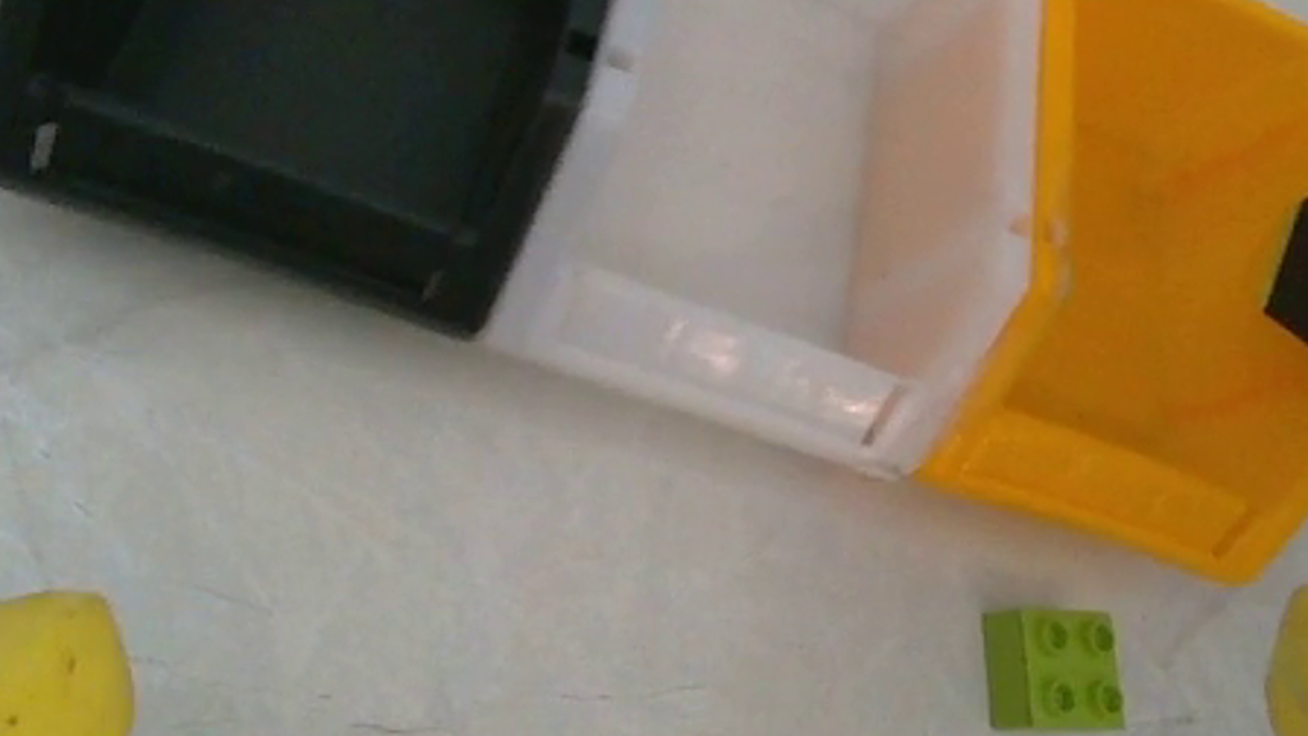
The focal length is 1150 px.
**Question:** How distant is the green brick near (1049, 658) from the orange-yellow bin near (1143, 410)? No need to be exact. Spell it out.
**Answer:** one hundred millimetres

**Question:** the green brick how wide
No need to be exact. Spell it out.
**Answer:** thirty-six millimetres

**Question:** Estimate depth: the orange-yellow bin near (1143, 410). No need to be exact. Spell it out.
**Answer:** three hundred eighty-two millimetres

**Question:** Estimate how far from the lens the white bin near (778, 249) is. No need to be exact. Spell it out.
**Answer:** three hundred fifty-seven millimetres

